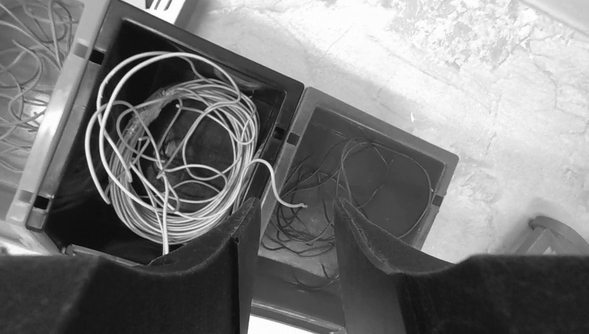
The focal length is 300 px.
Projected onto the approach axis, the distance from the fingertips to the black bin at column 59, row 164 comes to 1.1 inches.
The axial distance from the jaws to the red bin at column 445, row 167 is 2.0 inches.
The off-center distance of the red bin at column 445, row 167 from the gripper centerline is 4.1 inches right.
